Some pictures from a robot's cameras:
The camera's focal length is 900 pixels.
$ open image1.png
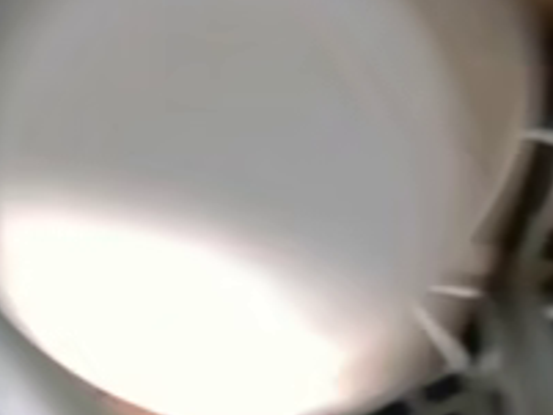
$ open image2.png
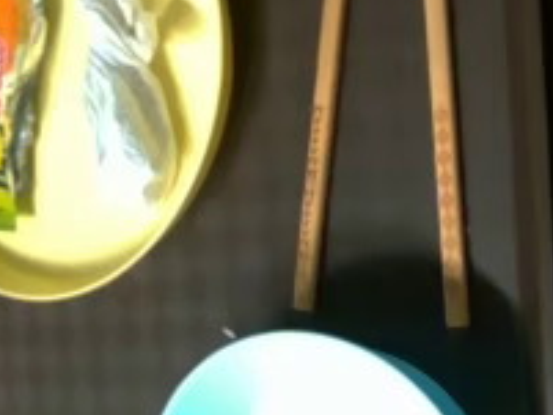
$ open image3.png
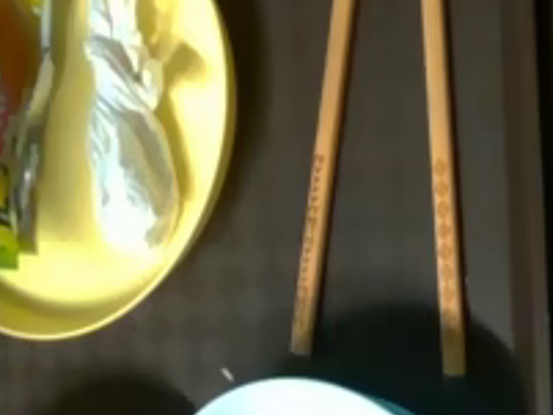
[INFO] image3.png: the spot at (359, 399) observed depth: 0.267 m
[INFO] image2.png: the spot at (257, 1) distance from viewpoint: 0.337 m
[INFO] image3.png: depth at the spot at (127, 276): 0.365 m
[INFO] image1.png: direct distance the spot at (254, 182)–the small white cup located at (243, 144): 0.004 m
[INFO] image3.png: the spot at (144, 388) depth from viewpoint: 0.362 m
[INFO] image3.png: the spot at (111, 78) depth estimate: 0.350 m
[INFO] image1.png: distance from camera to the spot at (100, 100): 0.098 m
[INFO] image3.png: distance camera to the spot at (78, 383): 0.379 m
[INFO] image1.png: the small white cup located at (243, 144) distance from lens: 0.097 m
